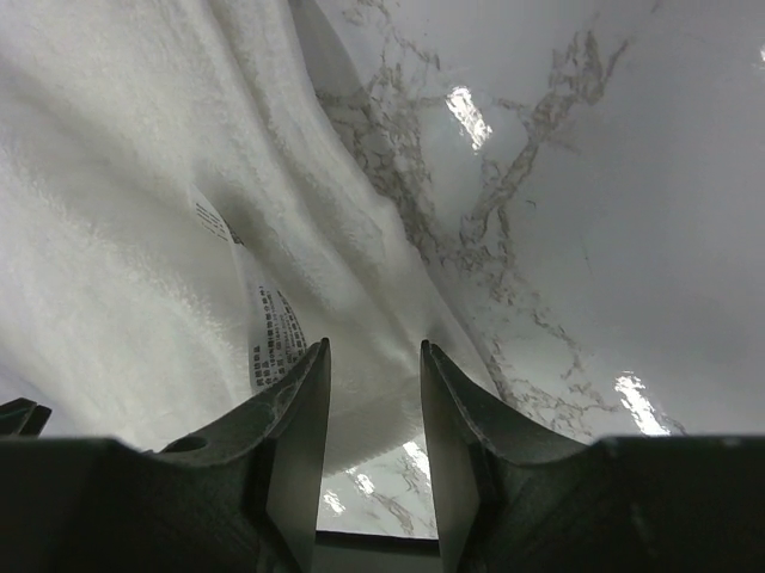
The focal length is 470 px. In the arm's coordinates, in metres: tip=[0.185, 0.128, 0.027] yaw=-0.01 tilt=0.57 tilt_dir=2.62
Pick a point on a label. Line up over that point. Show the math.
Label: pixel (275, 333)
Going straight down, the gripper lands at: (390, 333)
Offset right in the picture ~ -0.029 m
Offset up in the picture ~ 0.005 m
Picture right, in the arm's axes = (cos(yaw), sin(yaw)) = (cos(-0.01), sin(-0.01)) = (1.000, -0.010)
Picture up, in the arm's axes = (-sin(yaw), cos(yaw)) = (0.010, 1.000)
Move = offset right * picture right + offset up * picture up = -0.029 * (1.000, -0.010) + 0.005 * (0.010, 1.000) = (-0.029, 0.005) m
Target = tip + move = (0.185, 0.128) + (-0.029, 0.005) = (0.156, 0.133) m
Length of the move = sqrt((-0.029)**2 + 0.005**2) = 0.029 m
Lined up before the move (within 0.02 m)? 0.029 >= 0.02, so no
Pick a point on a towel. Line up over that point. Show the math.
Towel: pixel (139, 102)
Going straight down, the gripper lands at: (390, 333)
Offset right in the picture ~ -0.089 m
Offset up in the picture ~ 0.066 m
Picture right, in the arm's axes = (cos(yaw), sin(yaw)) = (cos(-0.01), sin(-0.01)) = (1.000, -0.010)
Picture up, in the arm's axes = (-sin(yaw), cos(yaw)) = (0.010, 1.000)
Move = offset right * picture right + offset up * picture up = -0.089 * (1.000, -0.010) + 0.066 * (0.010, 1.000) = (-0.088, 0.067) m
Target = tip + move = (0.185, 0.128) + (-0.088, 0.067) = (0.097, 0.195) m
Length of the move = sqrt((-0.088)**2 + 0.067**2) = 0.111 m
Lined up before the move (within 0.02 m)? 0.111 >= 0.02, so no
